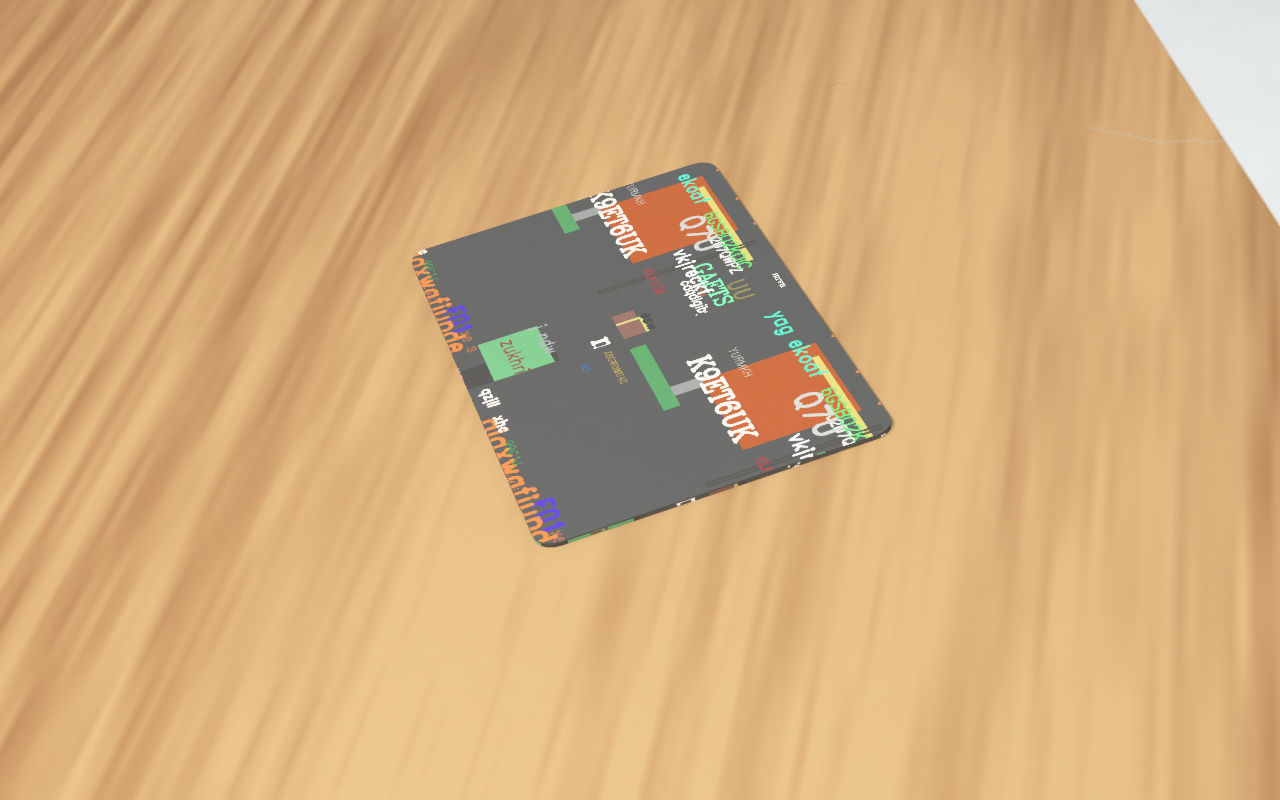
ok so the spot at (x=1137, y=502) and the spot at (x=734, y=56), which one is further away from the camera in this shot
Return JSON.
Answer:
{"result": "spot at (x=734, y=56)"}
Distance, the card seen at (x=641, y=353) to the spot at (x=494, y=41)? Report lengths in centimetres. Return JSON.
Answer:
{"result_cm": 11.5}
Estimate depth: the card seen at (x=641, y=353). Report lengths in centimetres. Return JSON.
Answer:
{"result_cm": 37.5}
Work out how far the spot at (x=692, y=291) is from the spot at (x=734, y=56). Report lengths in centimetres. Return JSON.
Answer:
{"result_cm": 7.6}
